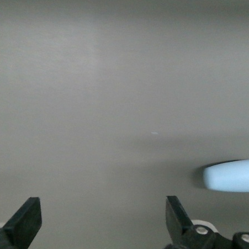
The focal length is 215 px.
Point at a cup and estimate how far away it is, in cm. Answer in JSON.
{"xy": [233, 175], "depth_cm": 50.7}
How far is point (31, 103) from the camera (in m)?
0.53
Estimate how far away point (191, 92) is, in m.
0.52
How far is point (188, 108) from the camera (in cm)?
53.2
